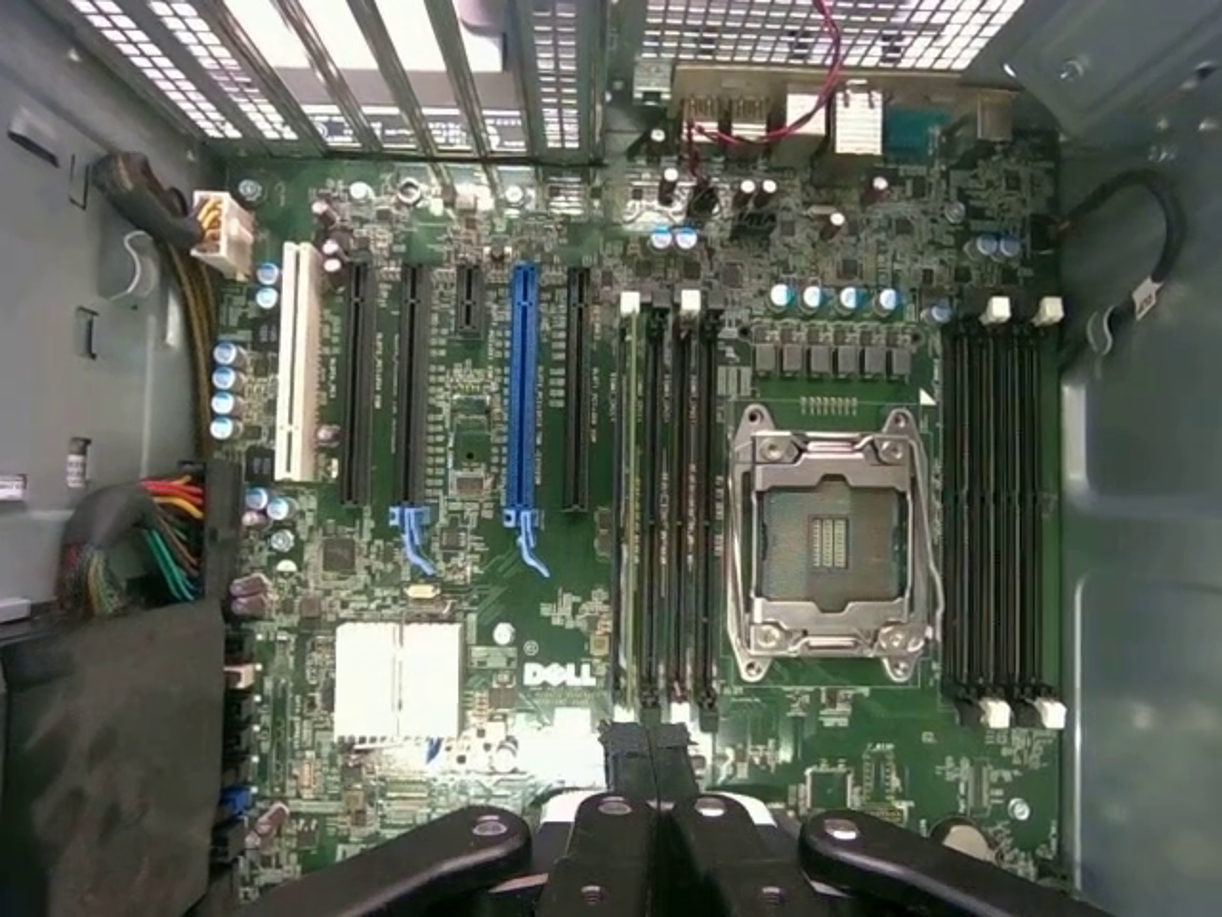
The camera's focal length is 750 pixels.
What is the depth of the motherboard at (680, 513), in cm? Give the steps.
Physical size ≈ 30.4 cm
Endpoints: (243, 524), (1056, 504)
Size in pixels = sqrt((1056 - 243)^2 + (524 - 504)^2) = 813 px
Depth = focal length * physical size / size in pixels = 750 * 30.4 / 813 = 28.0 cm
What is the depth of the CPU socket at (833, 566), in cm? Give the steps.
Physical size ≈ 8.3 cm
Endpoints: (833, 432), (833, 656)
Size in pixels = 656 - 432 = 224 px
Depth = focal length * physical size / size in pixels = 750 * 8.3 / 224 = 27.8 cm
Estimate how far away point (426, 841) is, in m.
0.087
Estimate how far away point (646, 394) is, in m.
0.283
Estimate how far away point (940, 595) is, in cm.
27.7
